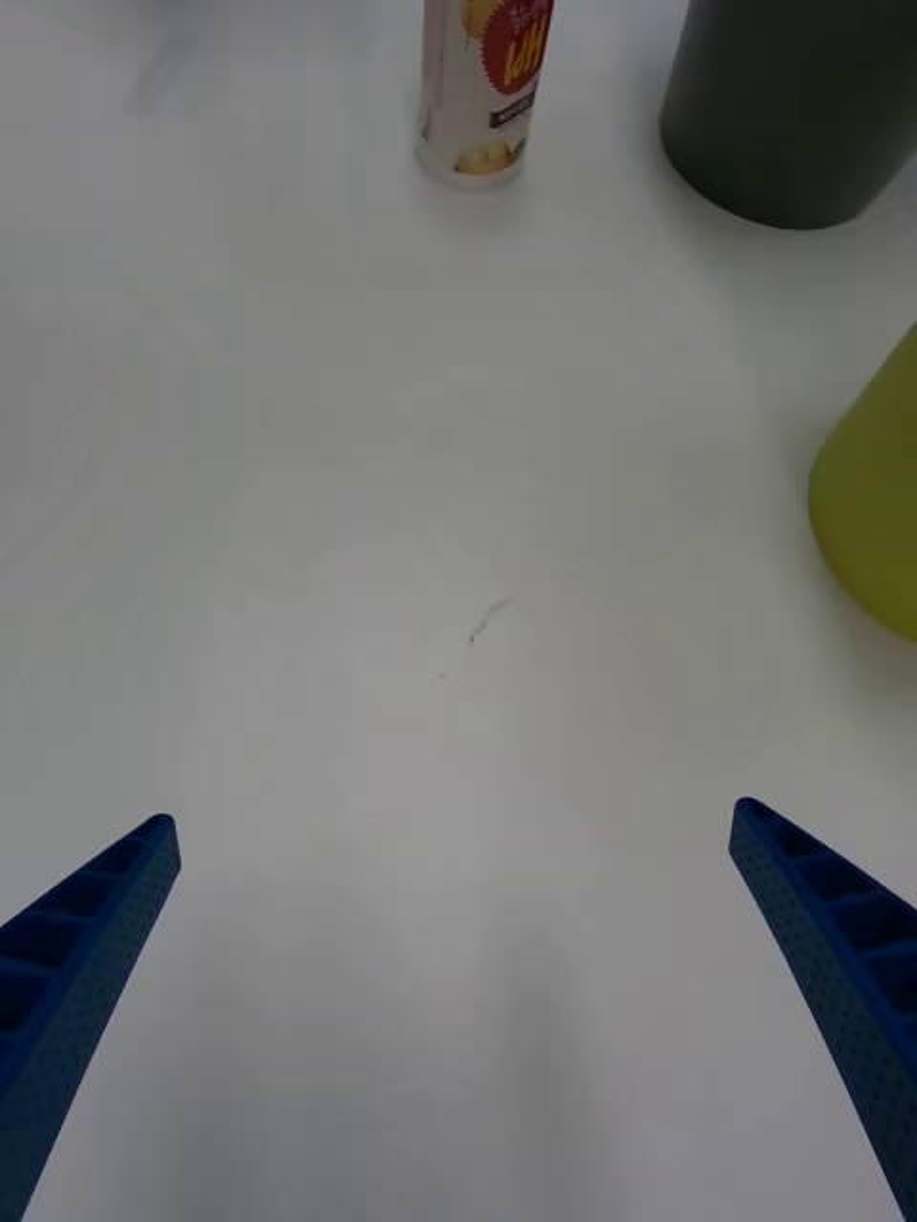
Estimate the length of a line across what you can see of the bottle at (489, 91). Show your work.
Physical span ≈ 6.2 cm
Endpoints: (421, 87), (535, 94)
Apparent span = √((535 - 421)² + (94 - 87)²) = 114 px
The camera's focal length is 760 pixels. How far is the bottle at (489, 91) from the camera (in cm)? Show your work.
Depth = focal length · physical span / apparent span = 760 · 6.2 / 114 = 41.3 cm
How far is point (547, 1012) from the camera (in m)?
0.284
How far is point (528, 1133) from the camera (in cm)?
26.8
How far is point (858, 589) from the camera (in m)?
0.365
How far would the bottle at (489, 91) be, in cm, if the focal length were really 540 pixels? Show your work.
Depth = focal length · physical span / apparent span = 540 · 6.2 / 114 = 29.4 cm
